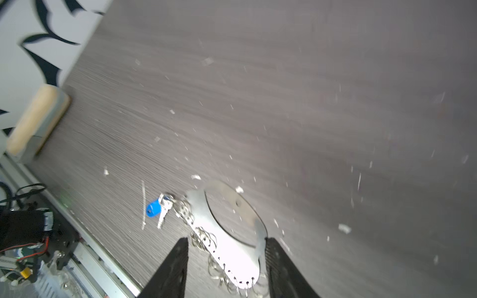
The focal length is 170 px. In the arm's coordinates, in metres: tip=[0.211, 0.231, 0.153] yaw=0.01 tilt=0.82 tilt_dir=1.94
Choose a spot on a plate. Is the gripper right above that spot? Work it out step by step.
Plate: at (232, 255)
Spot straight below the gripper: (264, 220)
Offset right in the picture: about -0.046 m
Offset up in the picture: about -0.044 m
Picture right, in the arm's axes = (cos(yaw), sin(yaw)) = (cos(0.01), sin(0.01)) = (1.000, 0.010)
Picture up, in the arm's axes = (-sin(yaw), cos(yaw)) = (-0.010, 1.000)
Move = offset right * picture right + offset up * picture up = -0.046 * (1.000, 0.010) + (-0.044) * (-0.010, 1.000) = (-0.046, -0.044) m
Goal = tip + move = (0.211, 0.231) + (-0.046, -0.044) = (0.165, 0.187) m
Length of the move = sqrt((-0.046)^2 + (-0.044)^2) = 0.064 m
Lined up (within 0.02 m)? 0.064 >= 0.02, so no
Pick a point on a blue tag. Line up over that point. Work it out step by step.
Blue tag: at (152, 208)
Spot straight below the gripper: (264, 220)
Offset right in the picture: about -0.186 m
Offset up in the picture: about 0.013 m
Picture right, in the arm's axes = (cos(yaw), sin(yaw)) = (cos(0.01), sin(0.01)) = (1.000, 0.010)
Picture up, in the arm's axes = (-sin(yaw), cos(yaw)) = (-0.010, 1.000)
Move = offset right * picture right + offset up * picture up = -0.186 * (1.000, 0.010) + 0.013 * (-0.010, 1.000) = (-0.186, 0.011) m
Goal = tip + move = (0.211, 0.231) + (-0.186, 0.011) = (0.025, 0.242) m
Length of the move = sqrt((-0.186)^2 + 0.011^2) = 0.186 m
Lined up before moving (within 0.02 m)? 0.186 >= 0.02, so no
